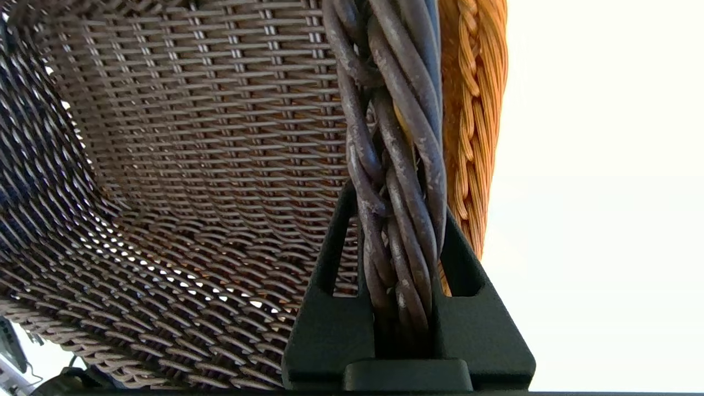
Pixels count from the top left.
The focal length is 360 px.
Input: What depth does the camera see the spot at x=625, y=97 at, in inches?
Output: It's about 10.5 inches away.
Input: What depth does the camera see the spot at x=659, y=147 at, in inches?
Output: It's about 10.7 inches away.
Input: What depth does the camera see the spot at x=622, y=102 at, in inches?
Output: It's about 10.5 inches away.
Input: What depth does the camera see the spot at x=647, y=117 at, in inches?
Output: It's about 10.5 inches away.
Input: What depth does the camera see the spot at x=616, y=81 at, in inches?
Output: It's about 10.4 inches away.
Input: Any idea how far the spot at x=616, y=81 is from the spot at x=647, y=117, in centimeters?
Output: Estimated: 4.0 centimeters.
